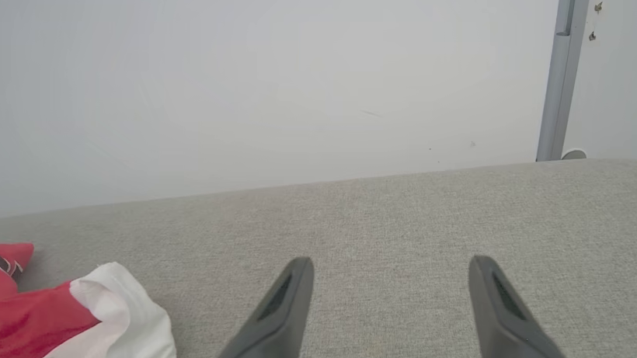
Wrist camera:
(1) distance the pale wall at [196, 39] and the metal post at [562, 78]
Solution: roughly 21.3 inches
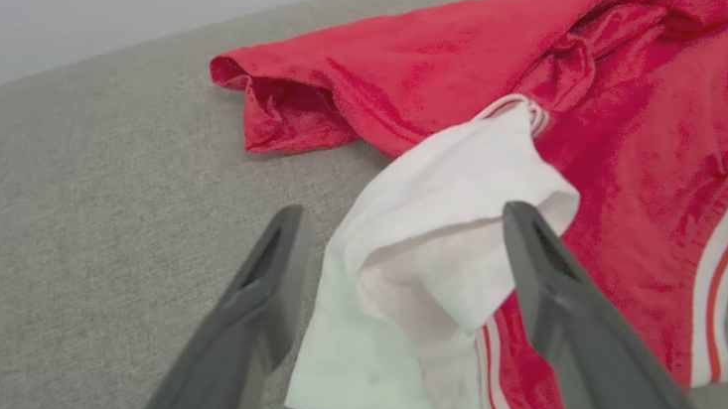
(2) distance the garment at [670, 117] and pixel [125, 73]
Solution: roughly 13.8 inches
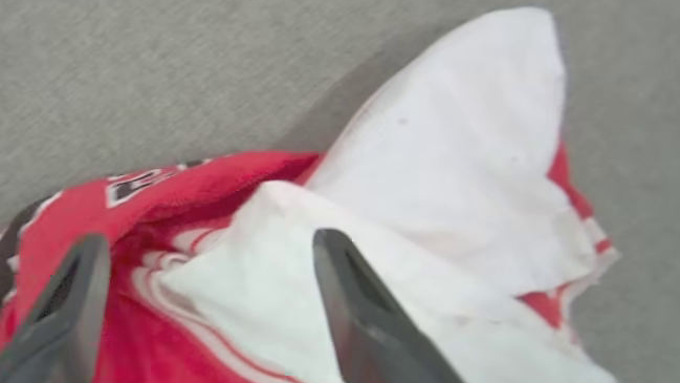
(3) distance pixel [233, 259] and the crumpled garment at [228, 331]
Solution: roughly 1.1 inches
